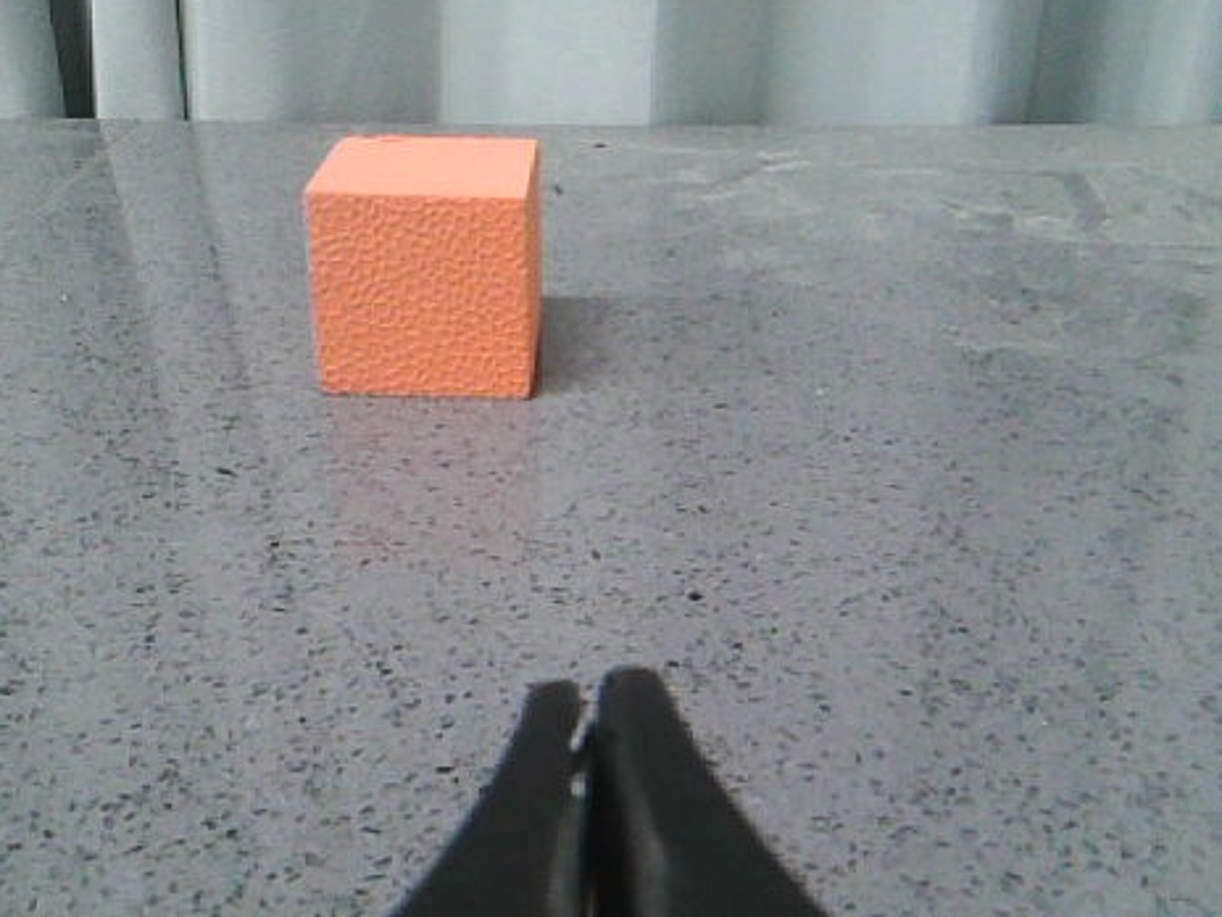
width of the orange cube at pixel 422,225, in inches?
2.4in
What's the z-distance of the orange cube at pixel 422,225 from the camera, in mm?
344mm
